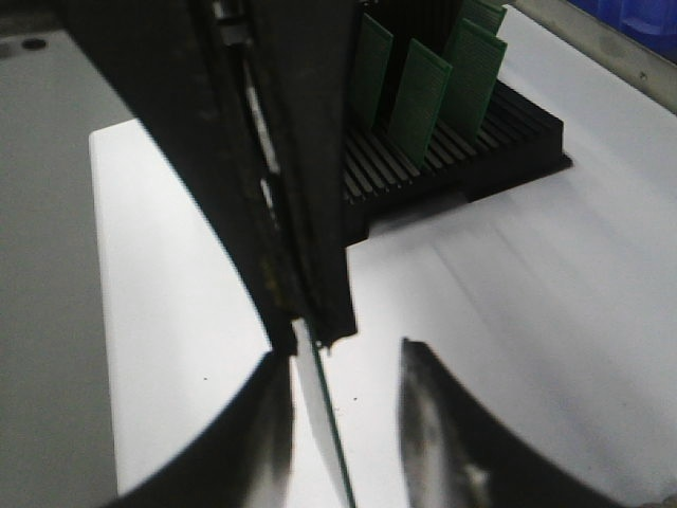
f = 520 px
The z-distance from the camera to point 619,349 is 29.2 centimetres.
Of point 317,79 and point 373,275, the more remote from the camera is point 373,275.
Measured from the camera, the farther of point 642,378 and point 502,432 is point 642,378.
